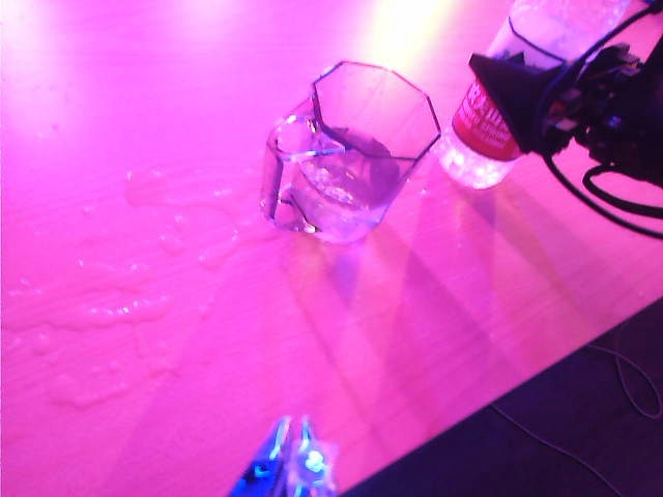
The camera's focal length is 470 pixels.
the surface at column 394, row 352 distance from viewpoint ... 31.4 centimetres
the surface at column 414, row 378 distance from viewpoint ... 30.9 centimetres
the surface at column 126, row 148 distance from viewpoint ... 33.9 centimetres
